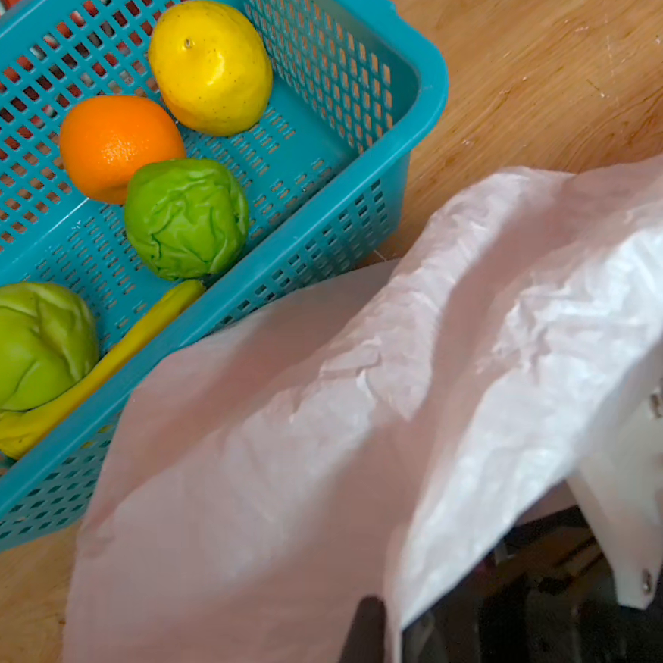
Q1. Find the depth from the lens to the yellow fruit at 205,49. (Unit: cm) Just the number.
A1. 31.6

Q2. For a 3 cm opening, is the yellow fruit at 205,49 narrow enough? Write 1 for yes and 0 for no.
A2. 0

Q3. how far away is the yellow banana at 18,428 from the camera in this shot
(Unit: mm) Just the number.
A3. 303

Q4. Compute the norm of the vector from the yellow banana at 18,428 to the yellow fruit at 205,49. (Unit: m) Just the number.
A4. 0.243

